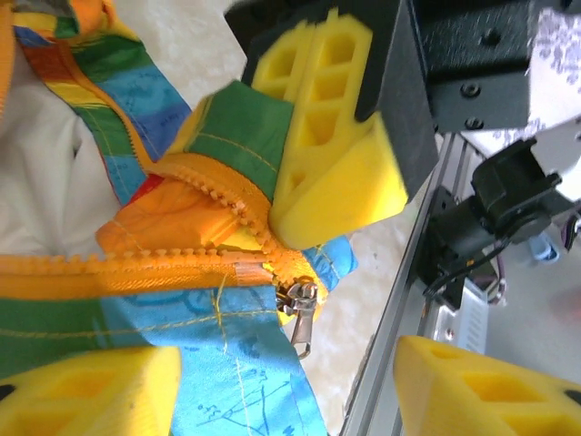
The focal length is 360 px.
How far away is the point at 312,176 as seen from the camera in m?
0.091

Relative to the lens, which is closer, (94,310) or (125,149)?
(94,310)

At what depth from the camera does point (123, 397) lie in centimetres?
6.3

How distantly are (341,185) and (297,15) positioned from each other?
0.063m

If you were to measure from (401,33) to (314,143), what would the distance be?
0.116 feet

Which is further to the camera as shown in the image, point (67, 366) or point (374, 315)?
point (374, 315)

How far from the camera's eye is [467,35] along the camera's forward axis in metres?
0.113

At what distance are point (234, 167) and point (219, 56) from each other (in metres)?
0.399

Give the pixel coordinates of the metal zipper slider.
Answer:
[302,305]

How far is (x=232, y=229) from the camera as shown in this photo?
0.089m

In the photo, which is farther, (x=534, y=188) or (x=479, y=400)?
(x=534, y=188)

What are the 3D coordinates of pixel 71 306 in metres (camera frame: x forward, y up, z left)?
(0.076, -0.019, 0.047)

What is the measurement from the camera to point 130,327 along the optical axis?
7.7cm

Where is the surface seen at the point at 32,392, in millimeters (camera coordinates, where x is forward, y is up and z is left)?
(62, -31, 46)

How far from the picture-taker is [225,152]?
0.096 meters

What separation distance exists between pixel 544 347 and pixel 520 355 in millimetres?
60

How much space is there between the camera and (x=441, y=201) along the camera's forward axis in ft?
1.654

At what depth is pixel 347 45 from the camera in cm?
9.9
